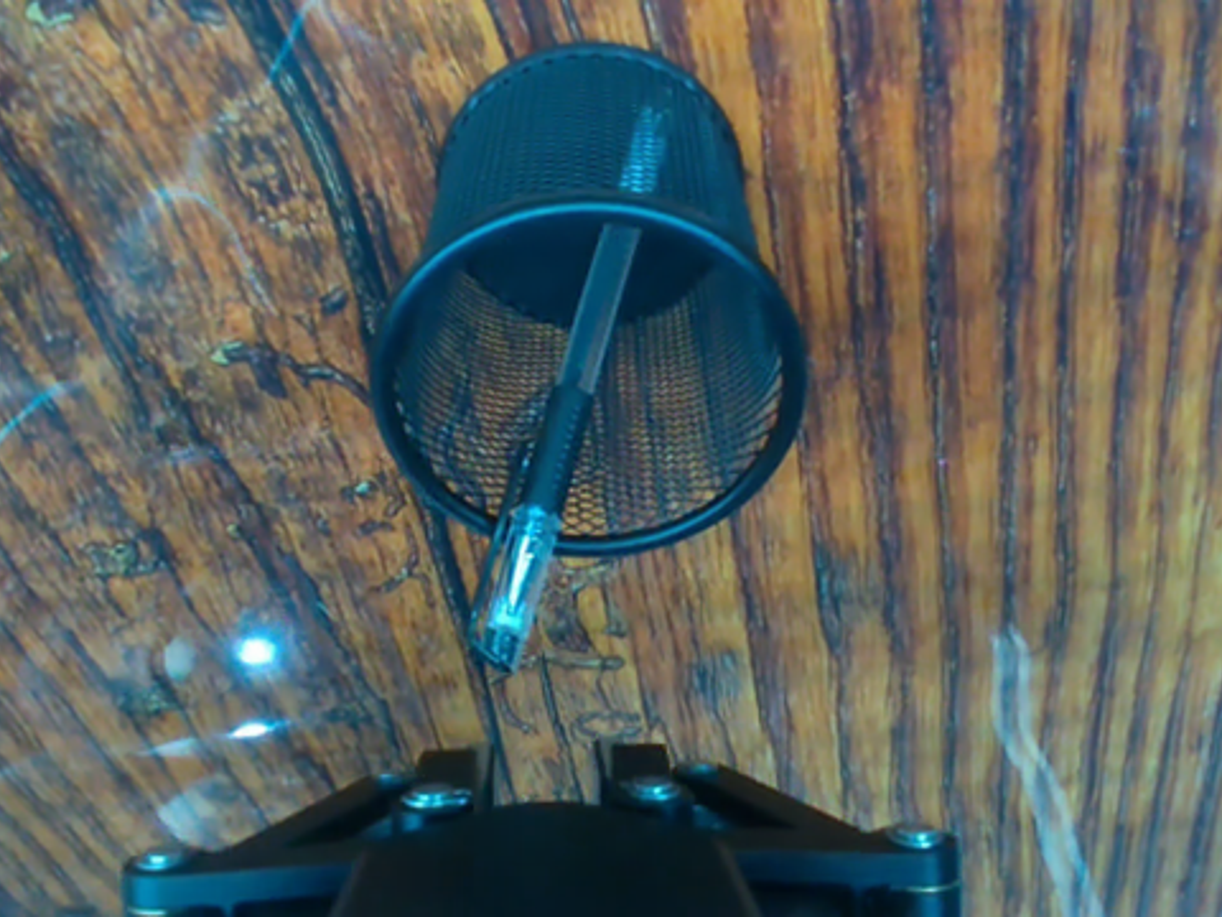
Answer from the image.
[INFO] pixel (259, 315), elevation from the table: 0.0 inches
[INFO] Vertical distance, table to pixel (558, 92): 1.0 inches
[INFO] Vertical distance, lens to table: 11.4 inches
